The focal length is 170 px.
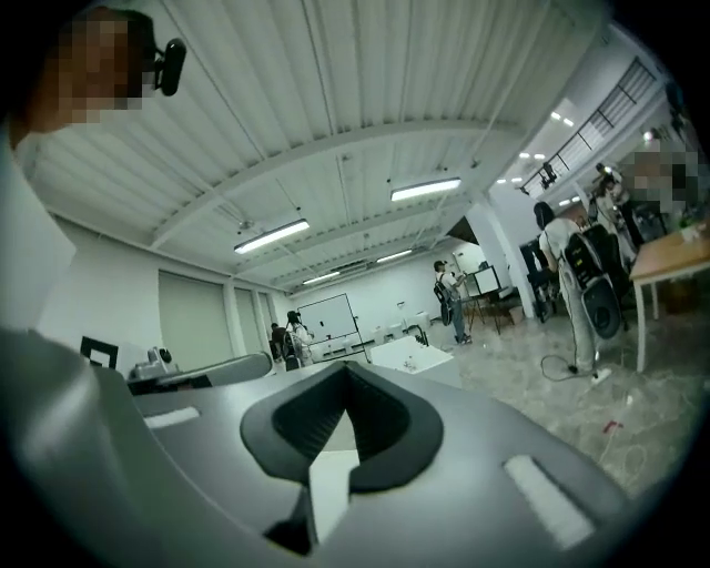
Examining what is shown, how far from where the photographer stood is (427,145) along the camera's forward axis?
1.81m

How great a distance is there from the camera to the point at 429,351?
183.6 cm

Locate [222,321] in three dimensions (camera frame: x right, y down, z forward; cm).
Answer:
(-298.1, 94.2, 326.4)

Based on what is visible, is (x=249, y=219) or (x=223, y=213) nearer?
(x=223, y=213)

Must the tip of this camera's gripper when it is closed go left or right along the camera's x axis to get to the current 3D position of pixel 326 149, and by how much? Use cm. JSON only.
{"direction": "left", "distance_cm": 23.7}

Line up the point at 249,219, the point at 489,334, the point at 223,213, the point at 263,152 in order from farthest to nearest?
the point at 489,334, the point at 249,219, the point at 223,213, the point at 263,152

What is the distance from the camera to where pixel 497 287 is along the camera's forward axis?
255.4 cm

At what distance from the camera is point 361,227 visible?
340.8 cm

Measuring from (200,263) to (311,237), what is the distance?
2245 millimetres

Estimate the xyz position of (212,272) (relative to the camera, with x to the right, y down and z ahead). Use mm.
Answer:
(-3029, -175, 3044)

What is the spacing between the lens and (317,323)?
12.709 feet

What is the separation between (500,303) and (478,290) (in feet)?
3.62

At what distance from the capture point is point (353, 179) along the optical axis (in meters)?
2.16

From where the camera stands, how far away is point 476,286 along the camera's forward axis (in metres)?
2.92

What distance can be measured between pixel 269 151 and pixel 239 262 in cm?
274.5

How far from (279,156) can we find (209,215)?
1.31 metres

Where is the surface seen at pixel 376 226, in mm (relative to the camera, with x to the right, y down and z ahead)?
(517, -1121, 3402)

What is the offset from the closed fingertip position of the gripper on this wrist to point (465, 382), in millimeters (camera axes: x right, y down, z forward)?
(1446, 1240, 1596)

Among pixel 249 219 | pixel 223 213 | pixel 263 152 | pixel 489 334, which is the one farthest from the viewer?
pixel 489 334

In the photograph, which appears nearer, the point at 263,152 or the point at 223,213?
the point at 263,152

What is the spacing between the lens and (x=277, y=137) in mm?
1243

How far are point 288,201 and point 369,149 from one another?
50.62 inches

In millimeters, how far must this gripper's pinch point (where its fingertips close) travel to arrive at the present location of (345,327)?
3849

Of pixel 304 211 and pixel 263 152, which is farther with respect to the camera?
pixel 304 211

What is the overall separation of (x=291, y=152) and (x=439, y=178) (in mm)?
2564

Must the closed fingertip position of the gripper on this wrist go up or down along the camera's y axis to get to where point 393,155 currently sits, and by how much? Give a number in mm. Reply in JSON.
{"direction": "up", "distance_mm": 1701}

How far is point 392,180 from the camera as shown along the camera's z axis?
238.7 cm
